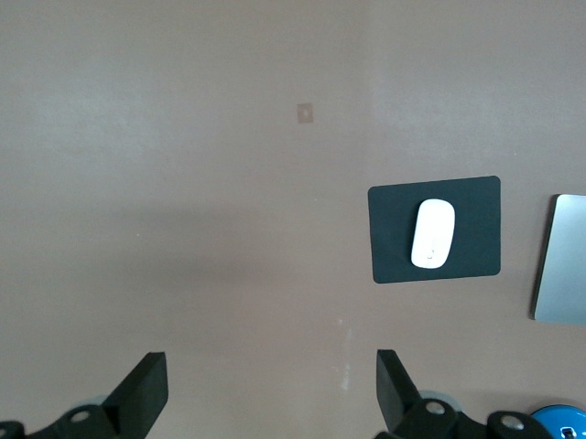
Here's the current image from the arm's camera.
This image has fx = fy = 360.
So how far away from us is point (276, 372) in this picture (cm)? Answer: 63.3
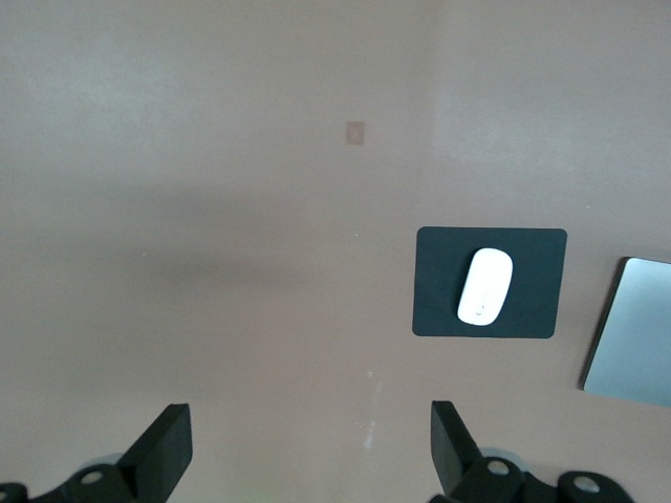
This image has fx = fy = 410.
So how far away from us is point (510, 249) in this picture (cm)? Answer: 56.9
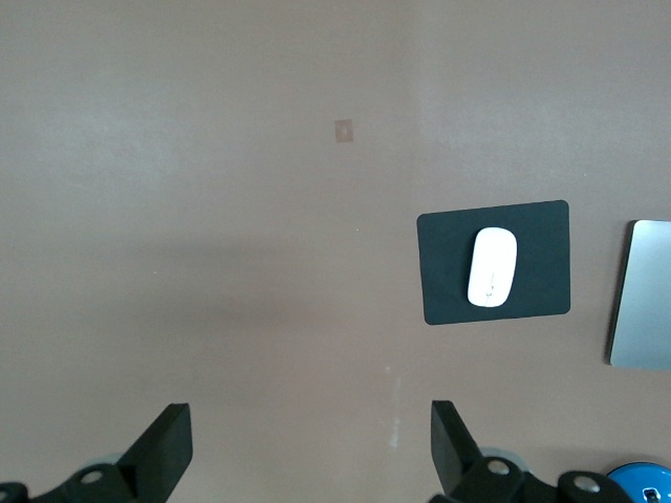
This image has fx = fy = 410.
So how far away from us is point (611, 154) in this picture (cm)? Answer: 54.0
